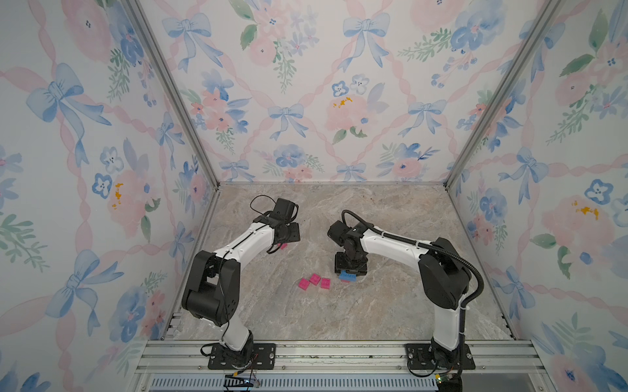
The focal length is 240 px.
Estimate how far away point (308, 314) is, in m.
0.84
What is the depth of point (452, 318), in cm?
56.3
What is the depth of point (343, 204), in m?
1.15
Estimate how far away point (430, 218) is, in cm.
110.0
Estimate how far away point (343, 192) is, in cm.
120.0
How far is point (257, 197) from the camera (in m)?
0.79
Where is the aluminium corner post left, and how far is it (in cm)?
(210, 171), 118.3 cm
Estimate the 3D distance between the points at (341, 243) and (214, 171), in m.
0.79
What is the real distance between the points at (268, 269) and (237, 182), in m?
0.53
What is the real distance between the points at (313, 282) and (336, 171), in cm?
56.8
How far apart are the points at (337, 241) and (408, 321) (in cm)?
37.5
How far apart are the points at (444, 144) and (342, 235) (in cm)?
71.1
